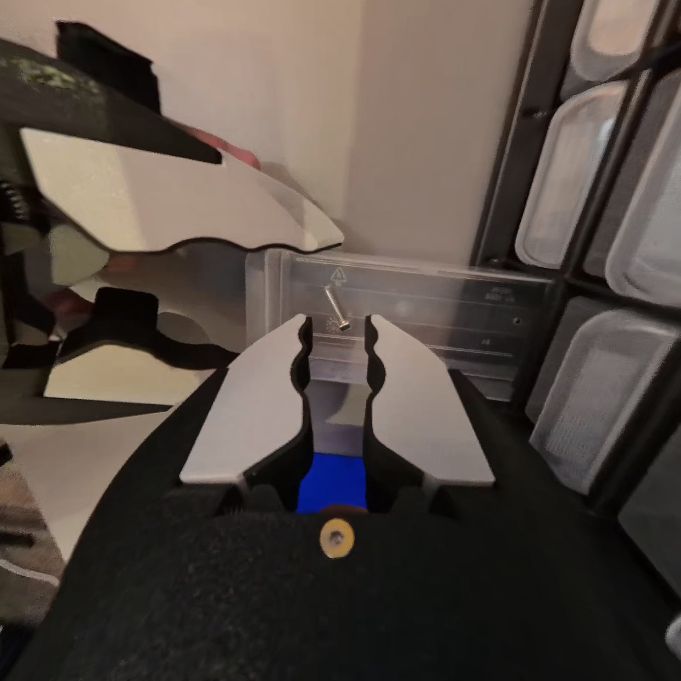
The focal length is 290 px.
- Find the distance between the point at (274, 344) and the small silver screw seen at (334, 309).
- 0.053 m
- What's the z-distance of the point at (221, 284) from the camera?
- 0.175 m
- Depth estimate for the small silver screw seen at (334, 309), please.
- 0.149 m
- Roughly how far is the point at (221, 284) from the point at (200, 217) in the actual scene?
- 0.095 m
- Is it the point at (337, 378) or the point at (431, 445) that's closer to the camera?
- the point at (431, 445)
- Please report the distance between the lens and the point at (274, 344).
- 0.104 m
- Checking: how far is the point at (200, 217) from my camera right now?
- 0.086 m
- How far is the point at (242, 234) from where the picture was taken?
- 0.094 m
